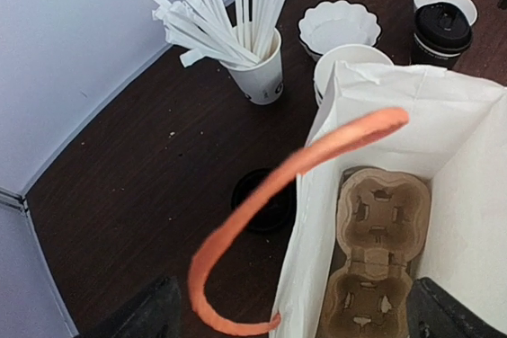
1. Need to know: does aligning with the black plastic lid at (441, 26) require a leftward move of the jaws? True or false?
False.
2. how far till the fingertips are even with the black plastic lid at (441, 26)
0.321 metres.
